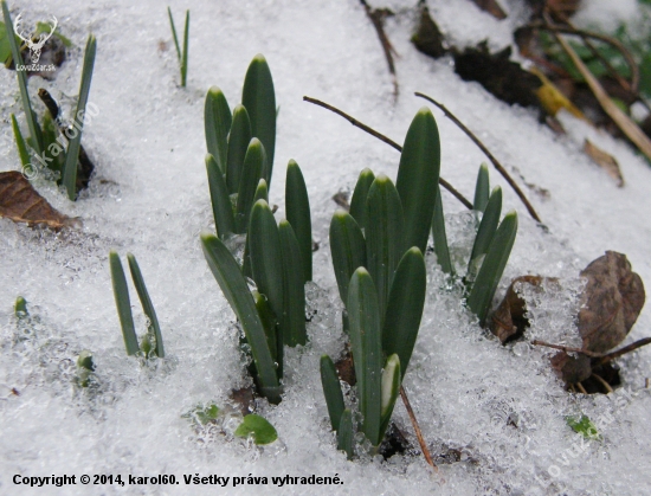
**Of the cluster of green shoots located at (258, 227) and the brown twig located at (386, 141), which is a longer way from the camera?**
The brown twig is more distant.

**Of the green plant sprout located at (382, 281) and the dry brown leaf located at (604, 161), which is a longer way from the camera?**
The dry brown leaf is more distant.

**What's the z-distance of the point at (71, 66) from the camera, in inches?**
Approximately 13.4 inches.

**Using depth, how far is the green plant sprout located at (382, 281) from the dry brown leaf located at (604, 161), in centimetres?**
I'd say 19.8 centimetres.

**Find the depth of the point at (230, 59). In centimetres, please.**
About 36.8 centimetres from the camera.

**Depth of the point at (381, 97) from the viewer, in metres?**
About 0.374 metres.

